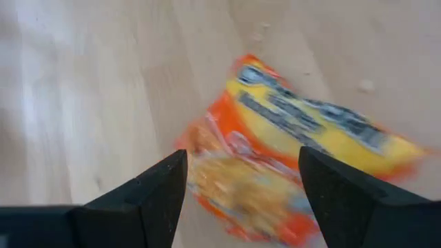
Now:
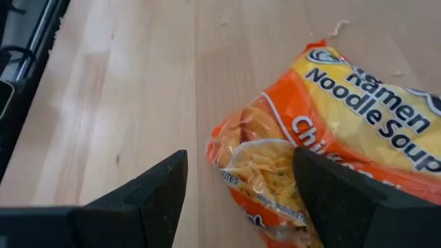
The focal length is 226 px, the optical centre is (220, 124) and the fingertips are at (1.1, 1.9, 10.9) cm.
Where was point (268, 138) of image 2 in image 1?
[216, 153]
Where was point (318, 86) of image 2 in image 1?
[245, 107]
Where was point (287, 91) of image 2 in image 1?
[224, 111]
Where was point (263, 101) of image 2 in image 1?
[207, 121]
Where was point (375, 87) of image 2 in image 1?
[285, 103]
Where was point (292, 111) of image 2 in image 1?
[230, 129]
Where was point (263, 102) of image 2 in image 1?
[207, 122]
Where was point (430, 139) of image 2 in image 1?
[328, 139]
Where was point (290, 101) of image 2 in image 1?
[227, 120]
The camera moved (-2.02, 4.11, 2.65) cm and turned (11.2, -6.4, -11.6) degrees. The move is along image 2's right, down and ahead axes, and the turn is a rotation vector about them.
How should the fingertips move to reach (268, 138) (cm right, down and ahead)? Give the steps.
Match in image 1: (216, 153)
Lens distortion: small
Corrected for the turn = (216, 153) rotated by (-11.2, 6.4, 11.6) degrees = (231, 201)
Shift in y = 201 − 138 = 63 px
Pixels from centre = 201 − 124 = 77 px
Depth = (focal length × move down − pixels from centre × move ahead) ÷ shift = (226 × 4.11 − 77 × 2.65) ÷ 63 = (928.86 − 204.05) ÷ 63 = 724.81 ÷ 63 = 11.5 cm
Right of the camera = (x − centre x) × depth ÷ focal length = (268 − 220) × 11.5 ÷ 226 = 2.4 cm
Down from the camera = (y − centre y) × depth ÷ focal length = (138 − 124) × 11.5 ÷ 226 = 0.7 cm
Offset = (right, down, depth) − fingertips = (2.4, 0.7, 11.5) − (1.1, 1.9, 10.9) = (1.3, -1.2, 0.6) cm
Is that point where the fingertips would close? maybe
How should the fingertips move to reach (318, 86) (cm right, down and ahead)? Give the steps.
Match in image 1: (245, 107)
Lens distortion: small
Corrected for the turn = (245, 107) rotated by (-11.2, 6.4, 11.6) degrees = (270, 159)
Shift in y = 159 − 86 = 73 px
Pixels from centre = 159 − 124 = 35 px
Depth = (focal length × move down − pixels from centre × move ahead) ÷ shift = (226 × 4.11 − 35 × 2.65) ÷ 73 = (928.86 − 92.75) ÷ 73 = 836.11 ÷ 73 = 11.5 cm
Right of the camera = (x − centre x) × depth ÷ focal length = (318 − 220) × 11.5 ÷ 226 = 5.0 cm
Down from the camera = (y − centre y) × depth ÷ focal length = (86 − 124) × 11.5 ÷ 226 = -1.9 cm
Offset = (right, down, depth) − fingertips = (5.0, -1.9, 11.5) − (1.1, 1.9, 10.9) = (3.9, -3.8, 0.6) cm
Is that point where the fingertips would close? no
